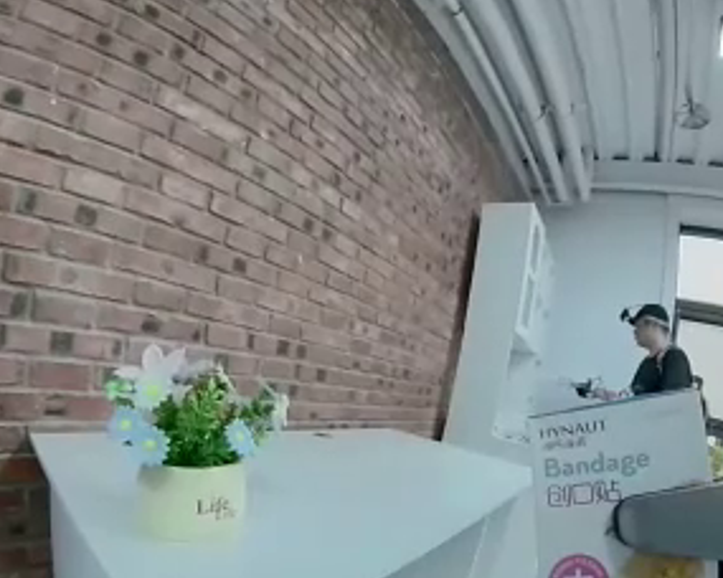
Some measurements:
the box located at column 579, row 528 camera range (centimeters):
14.3
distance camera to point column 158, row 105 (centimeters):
74.5
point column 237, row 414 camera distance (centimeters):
35.7
